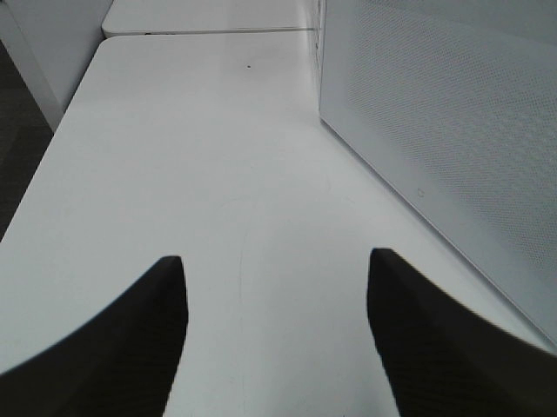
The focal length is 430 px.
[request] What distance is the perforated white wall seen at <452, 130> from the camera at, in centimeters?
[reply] 34.2cm, roughly.
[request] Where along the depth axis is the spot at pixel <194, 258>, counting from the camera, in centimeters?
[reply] That's 40.8cm.
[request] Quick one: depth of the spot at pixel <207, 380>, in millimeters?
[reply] Somewhere near 332mm.
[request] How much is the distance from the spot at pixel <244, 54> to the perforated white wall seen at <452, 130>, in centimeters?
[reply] Straight line: 39.8cm.
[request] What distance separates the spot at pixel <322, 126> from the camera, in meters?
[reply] I'd estimate 0.534m.
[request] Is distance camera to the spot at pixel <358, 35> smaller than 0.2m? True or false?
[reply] False
